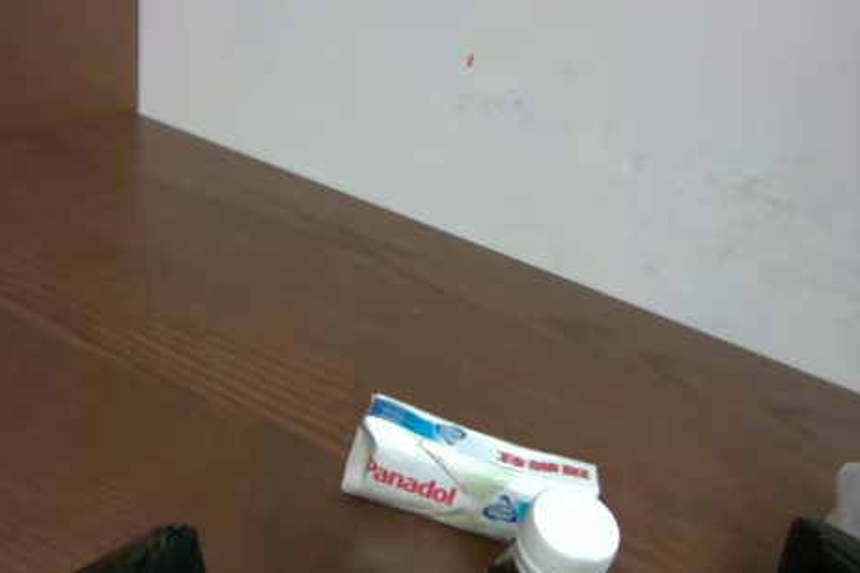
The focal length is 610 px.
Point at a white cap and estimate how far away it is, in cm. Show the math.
Pixel: (568, 542)
Edge pixels: (523, 522), (609, 565)
Apparent span = sqrt((609 - 523)^2 + (565 - 522)^2) = 96 px
Physical span ≈ 2.9 cm
Distance = focal length * physical span / apparent span = 610 * 2.9 / 96 = 18.4 cm
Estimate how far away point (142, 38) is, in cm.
64.6
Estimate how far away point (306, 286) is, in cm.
47.8
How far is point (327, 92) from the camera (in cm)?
61.6
